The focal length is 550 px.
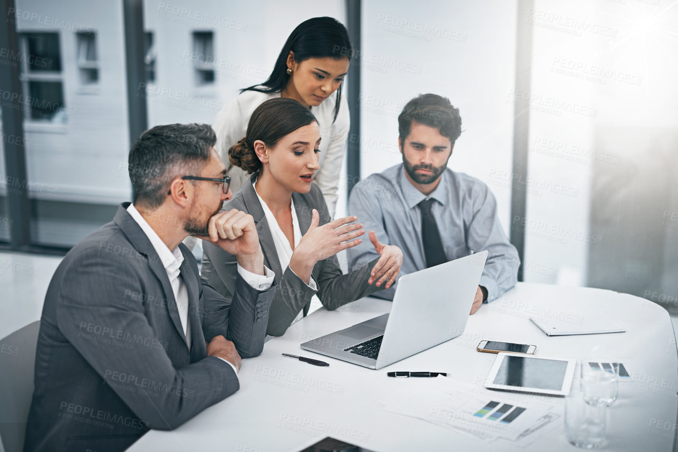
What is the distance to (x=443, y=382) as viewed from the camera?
1.44 metres

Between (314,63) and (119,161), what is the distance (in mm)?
3320

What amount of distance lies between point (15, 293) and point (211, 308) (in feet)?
10.7

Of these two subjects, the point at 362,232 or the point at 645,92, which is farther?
the point at 645,92

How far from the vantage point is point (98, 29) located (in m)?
4.85

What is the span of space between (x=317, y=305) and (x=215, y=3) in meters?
2.65

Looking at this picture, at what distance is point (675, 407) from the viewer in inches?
51.4

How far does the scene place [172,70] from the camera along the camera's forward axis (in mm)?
4754

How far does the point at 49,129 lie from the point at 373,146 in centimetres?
321

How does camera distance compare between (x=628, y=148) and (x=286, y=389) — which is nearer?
(x=286, y=389)

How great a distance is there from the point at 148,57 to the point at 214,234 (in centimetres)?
376

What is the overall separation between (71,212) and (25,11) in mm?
1884

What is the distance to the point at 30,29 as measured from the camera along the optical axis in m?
4.97

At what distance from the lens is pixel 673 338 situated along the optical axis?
5.79 ft

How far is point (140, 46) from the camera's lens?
4.61m

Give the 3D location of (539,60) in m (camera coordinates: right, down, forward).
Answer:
(1.30, -1.07, 3.54)

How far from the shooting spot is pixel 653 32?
3.29 meters

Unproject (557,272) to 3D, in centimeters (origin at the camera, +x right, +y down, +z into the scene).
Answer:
(150, 32, 374)

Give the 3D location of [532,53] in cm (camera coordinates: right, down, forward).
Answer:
(125, -112, 355)

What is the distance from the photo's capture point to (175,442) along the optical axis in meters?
1.17

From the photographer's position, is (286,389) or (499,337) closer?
(286,389)

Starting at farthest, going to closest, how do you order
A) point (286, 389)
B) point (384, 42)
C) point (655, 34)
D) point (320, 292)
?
point (384, 42), point (655, 34), point (320, 292), point (286, 389)

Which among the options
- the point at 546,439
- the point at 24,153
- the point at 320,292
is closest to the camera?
the point at 546,439
